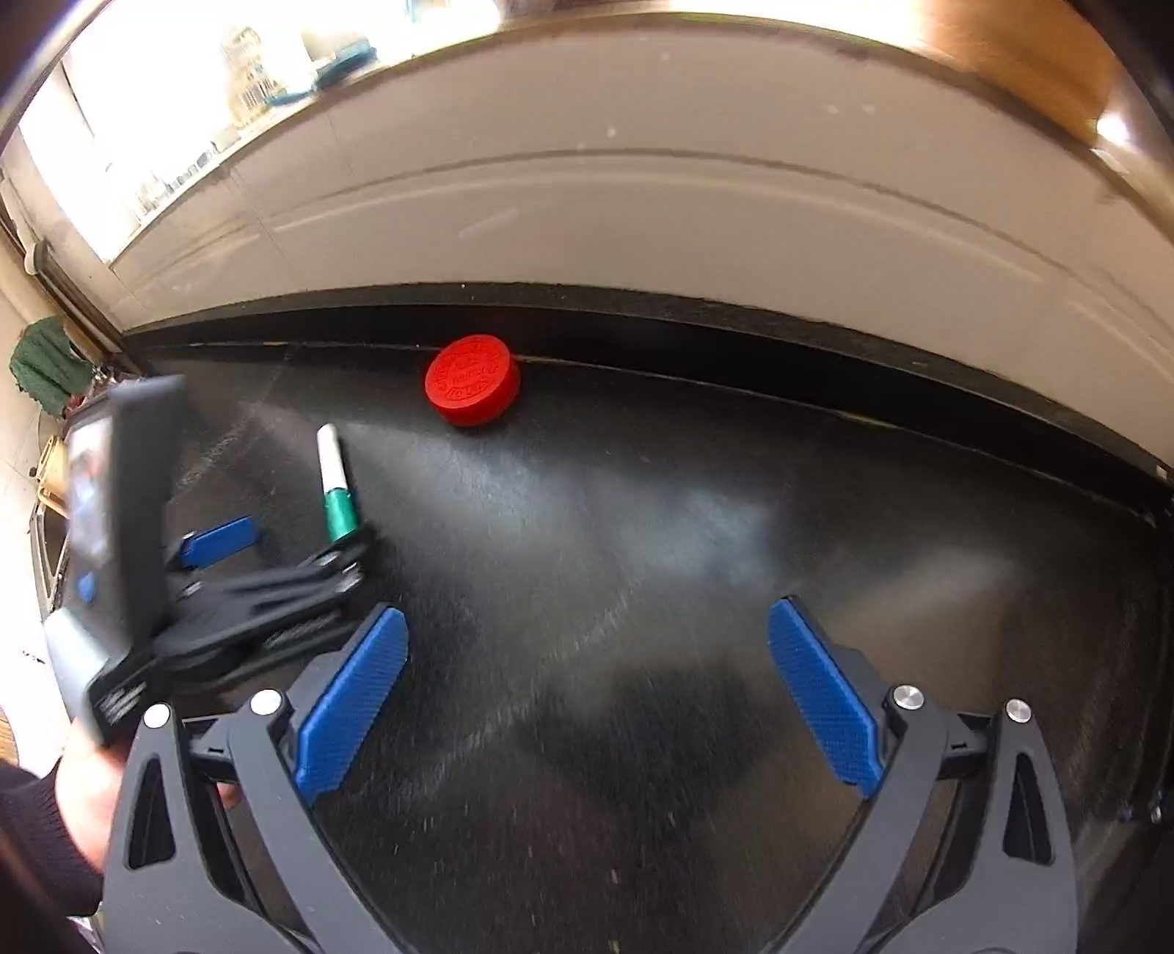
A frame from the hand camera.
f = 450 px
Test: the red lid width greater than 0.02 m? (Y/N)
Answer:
Y.
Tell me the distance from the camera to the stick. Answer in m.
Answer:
0.209 m.
